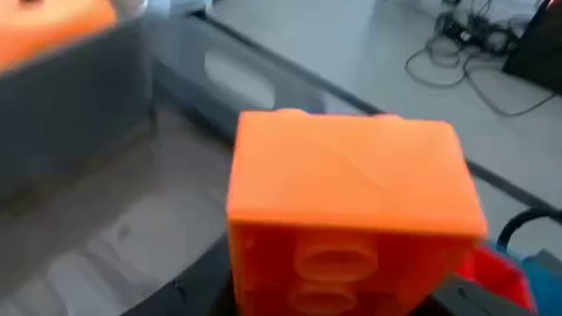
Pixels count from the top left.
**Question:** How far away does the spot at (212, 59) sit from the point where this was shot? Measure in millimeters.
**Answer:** 236 mm

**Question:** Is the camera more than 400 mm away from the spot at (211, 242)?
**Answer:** No

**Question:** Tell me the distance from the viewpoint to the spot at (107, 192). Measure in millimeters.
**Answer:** 242 mm

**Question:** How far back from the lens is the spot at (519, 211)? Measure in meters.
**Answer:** 1.340 m

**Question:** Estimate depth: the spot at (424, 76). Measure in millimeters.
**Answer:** 1861 mm

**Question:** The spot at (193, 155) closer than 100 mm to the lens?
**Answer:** No

